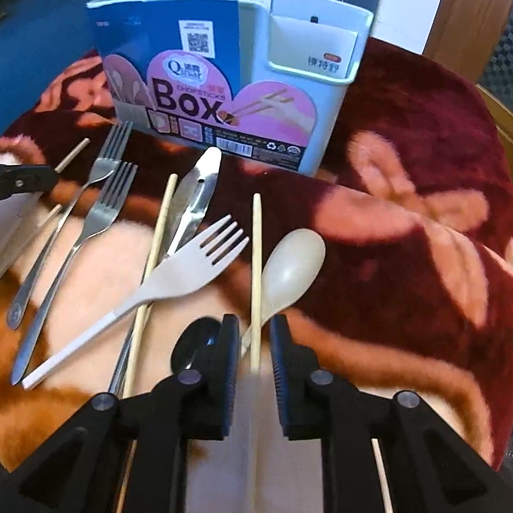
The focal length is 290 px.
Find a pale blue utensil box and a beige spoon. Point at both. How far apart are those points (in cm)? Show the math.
Pale blue utensil box: pixel (251, 81), depth ≈ 13.9 cm
Beige spoon: pixel (289, 266), depth ≈ 15.6 cm
Offset in the image plane ≈ 10.5 cm
Depth offset = 15.6 − 13.9 = 1.7 cm
Total distance = √(offset in the image plane² + depth offset²) = √(10.5² + 1.7²) = 10.6 cm
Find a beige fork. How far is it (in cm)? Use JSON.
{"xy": [182, 272], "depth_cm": 14.6}
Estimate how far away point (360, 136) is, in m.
0.215
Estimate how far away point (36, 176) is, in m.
0.164
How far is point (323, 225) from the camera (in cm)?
17.2
